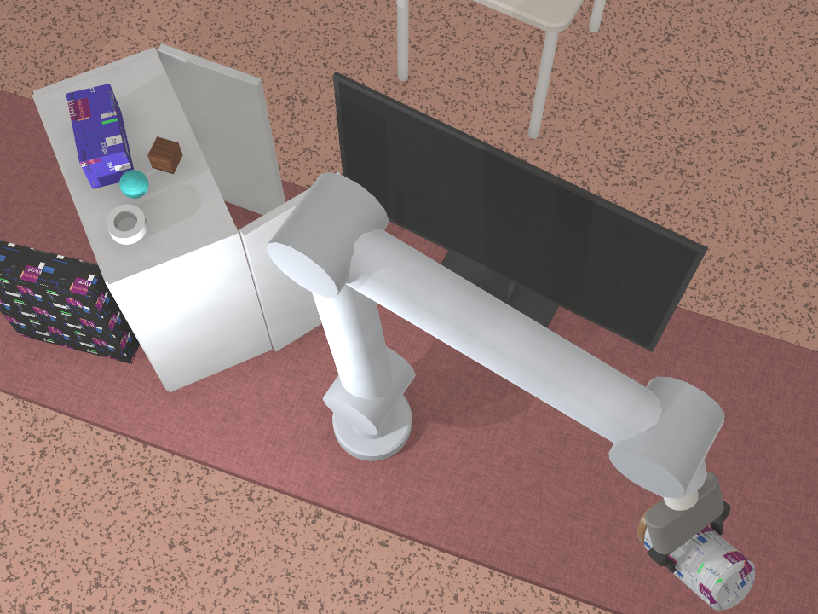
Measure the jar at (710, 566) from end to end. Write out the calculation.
Real span ~ 10.1 cm
Edges: (685, 543), (744, 596)
Span in pixels = sqrt((744 - 685)**2 + (596 - 543)**2) = 79 px
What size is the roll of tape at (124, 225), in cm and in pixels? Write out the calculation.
Real span ~ 5.2 cm
Edges: (109, 233), (143, 216)
Span in pixels = sqrt((143 - 109)**2 + (233 - 216)**2) = 38 px
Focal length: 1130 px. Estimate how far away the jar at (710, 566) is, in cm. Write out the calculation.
Depth = focal length * real span / span in pixels = 1130 * 10.1 / 79 = 144.5 cm
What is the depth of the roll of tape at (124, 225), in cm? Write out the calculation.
Depth = focal length * real span / span in pixels = 1130 * 5.2 / 38 = 154.6 cm
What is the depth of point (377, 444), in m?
1.84
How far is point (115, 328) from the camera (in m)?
1.82
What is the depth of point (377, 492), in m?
1.85
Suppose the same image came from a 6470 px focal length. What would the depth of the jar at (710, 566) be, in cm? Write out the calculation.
Depth = focal length * real span / span in pixels = 6470 * 10.1 / 79 = 827.2 cm
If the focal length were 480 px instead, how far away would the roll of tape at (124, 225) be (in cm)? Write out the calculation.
Depth = focal length * real span / span in pixels = 480 * 5.2 / 38 = 65.7 cm
